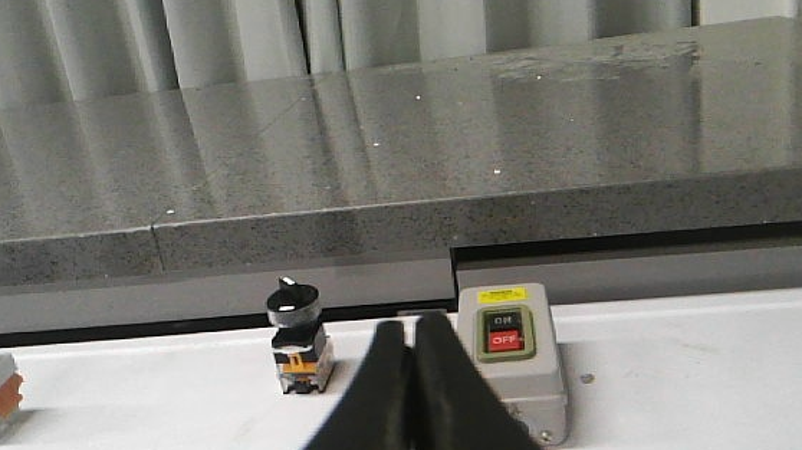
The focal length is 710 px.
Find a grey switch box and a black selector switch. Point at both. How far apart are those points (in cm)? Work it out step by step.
Grey switch box: pixel (512, 377), depth ≈ 37.6 cm
Black selector switch: pixel (295, 337), depth ≈ 45.4 cm
Offset across the image ≈ 12.8 cm
Depth offset = 45.4 - 37.6 = 7.8 cm
Distance = √(offset across the image² + depth offset²) = √(12.8² + 7.8²) = 15.0 cm
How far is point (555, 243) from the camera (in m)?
0.52
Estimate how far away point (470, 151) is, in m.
0.61
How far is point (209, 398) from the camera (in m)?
0.48
